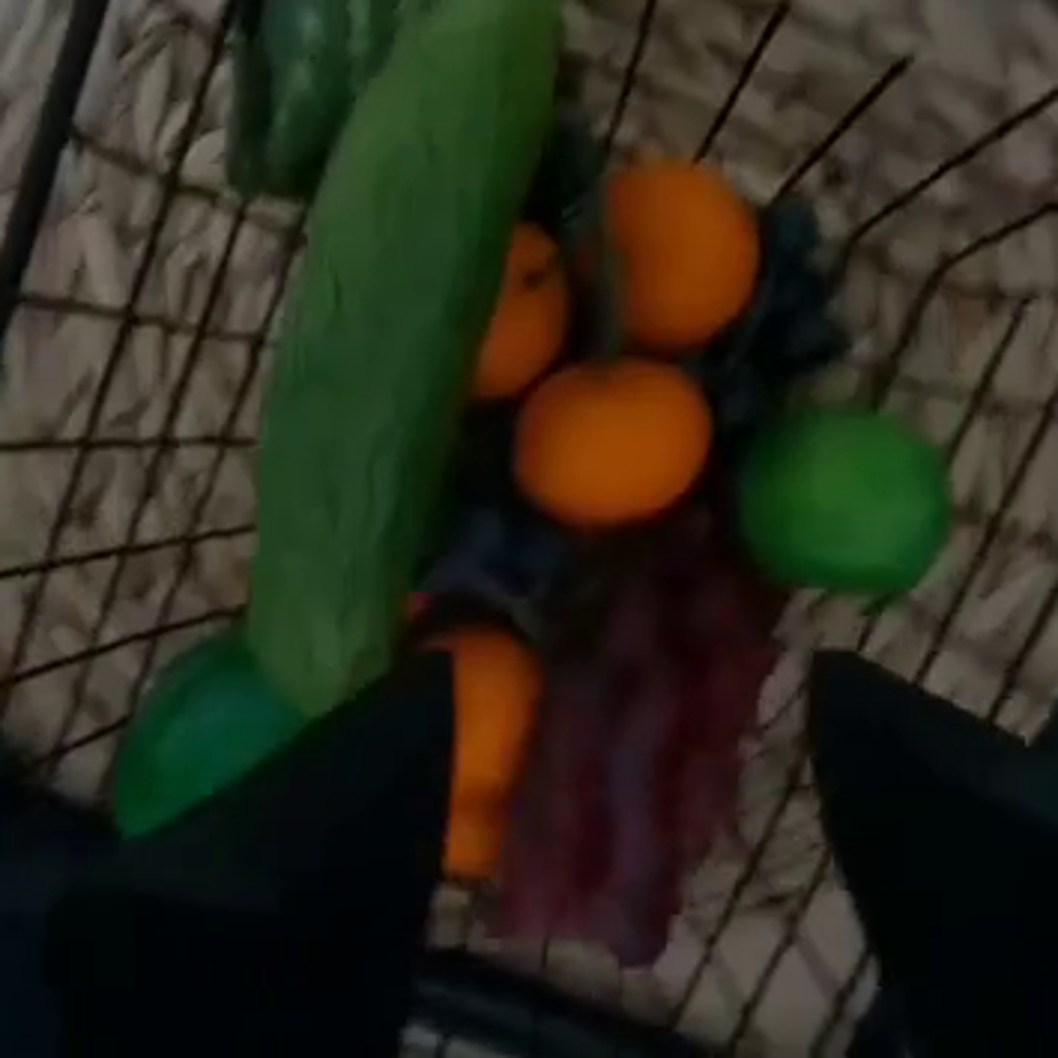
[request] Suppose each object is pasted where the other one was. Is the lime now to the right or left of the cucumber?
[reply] left
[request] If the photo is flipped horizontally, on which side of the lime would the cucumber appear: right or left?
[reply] right
